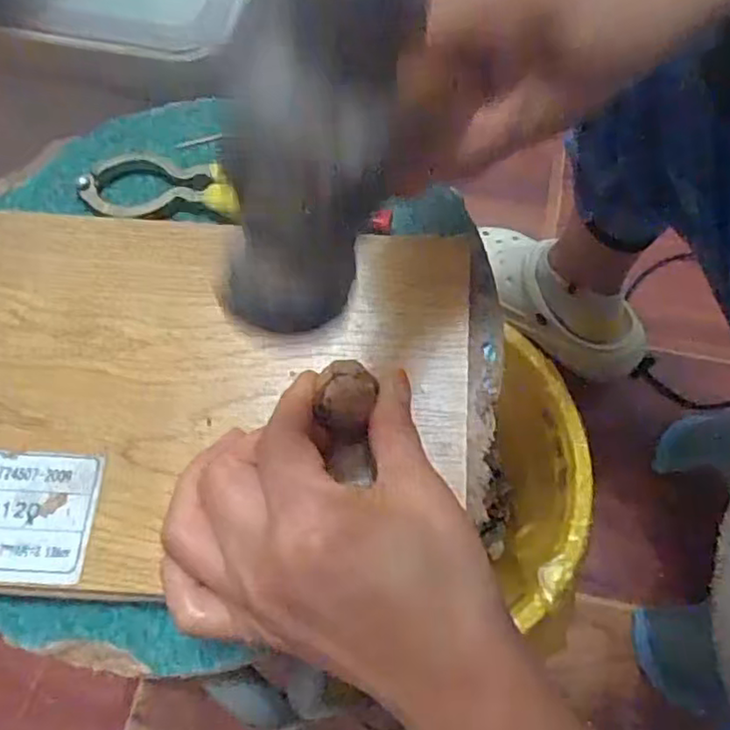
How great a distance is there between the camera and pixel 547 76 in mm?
198

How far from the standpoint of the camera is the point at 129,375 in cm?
28.1

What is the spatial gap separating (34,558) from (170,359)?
0.09 meters

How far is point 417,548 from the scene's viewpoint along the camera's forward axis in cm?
20.5

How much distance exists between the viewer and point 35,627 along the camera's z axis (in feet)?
0.87

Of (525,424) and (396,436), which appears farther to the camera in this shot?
(525,424)

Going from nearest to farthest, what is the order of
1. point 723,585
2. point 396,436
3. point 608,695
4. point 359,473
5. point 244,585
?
point 244,585
point 396,436
point 359,473
point 723,585
point 608,695

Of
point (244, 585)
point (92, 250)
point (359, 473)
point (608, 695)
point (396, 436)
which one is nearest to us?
point (244, 585)

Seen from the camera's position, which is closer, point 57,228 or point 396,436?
point 396,436

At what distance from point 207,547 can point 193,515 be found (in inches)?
0.54

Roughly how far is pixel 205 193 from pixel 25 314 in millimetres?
100

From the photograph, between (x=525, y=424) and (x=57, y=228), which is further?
(x=525, y=424)

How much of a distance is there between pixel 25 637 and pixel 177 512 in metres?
0.09

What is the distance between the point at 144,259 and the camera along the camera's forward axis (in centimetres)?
29.9

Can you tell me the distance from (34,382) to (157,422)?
2.25 inches

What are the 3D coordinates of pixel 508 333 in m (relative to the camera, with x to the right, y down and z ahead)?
(0.114, -0.026, 0.497)

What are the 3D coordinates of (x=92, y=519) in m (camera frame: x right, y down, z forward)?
(-0.108, 0.060, 0.264)

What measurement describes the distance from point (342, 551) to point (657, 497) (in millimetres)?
593

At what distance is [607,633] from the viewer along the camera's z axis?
2.122 ft

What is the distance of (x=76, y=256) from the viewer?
0.987 ft

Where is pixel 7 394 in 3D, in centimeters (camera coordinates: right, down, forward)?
(-15.1, 1.1, 28.0)

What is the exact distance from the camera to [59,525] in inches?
10.36

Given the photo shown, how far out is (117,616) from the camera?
267 mm
